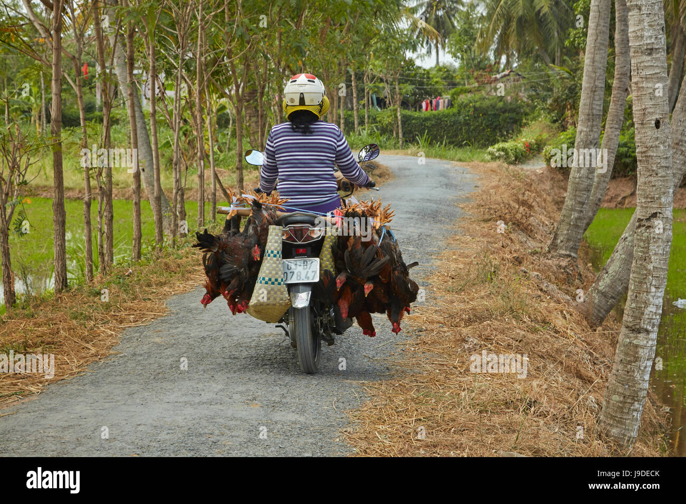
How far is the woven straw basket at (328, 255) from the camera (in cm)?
482.4
